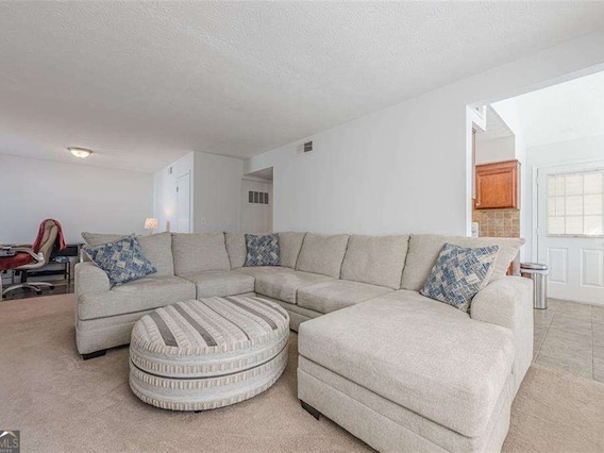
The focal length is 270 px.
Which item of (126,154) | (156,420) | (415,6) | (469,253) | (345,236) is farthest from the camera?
(126,154)

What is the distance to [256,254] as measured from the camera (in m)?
3.67

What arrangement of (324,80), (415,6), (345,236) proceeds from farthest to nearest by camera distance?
(345,236), (324,80), (415,6)

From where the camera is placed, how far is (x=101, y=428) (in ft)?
4.35

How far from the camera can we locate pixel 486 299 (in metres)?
1.66

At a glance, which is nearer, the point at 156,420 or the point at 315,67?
the point at 156,420

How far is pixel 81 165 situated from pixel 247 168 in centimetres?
381

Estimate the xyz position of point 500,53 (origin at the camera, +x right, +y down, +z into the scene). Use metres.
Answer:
(1.52, -1.33, 2.16)

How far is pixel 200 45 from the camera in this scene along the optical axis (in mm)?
1986

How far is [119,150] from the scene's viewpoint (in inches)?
188

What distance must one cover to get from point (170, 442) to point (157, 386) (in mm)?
282

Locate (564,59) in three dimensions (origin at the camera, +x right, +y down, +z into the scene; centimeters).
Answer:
(190, -122, 205)

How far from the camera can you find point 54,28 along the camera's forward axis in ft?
5.83

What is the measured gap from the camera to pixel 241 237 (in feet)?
12.4

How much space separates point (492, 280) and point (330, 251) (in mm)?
1569

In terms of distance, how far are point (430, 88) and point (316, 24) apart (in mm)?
1438

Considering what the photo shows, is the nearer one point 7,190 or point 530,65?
point 530,65

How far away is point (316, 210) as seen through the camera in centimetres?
397

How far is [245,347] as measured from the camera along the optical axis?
4.94ft

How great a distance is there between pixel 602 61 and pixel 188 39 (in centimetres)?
285

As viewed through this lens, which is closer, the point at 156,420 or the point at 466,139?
the point at 156,420

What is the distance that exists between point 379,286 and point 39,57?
11.2 feet

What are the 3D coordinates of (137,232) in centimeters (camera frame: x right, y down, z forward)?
(-414, 14, 671)
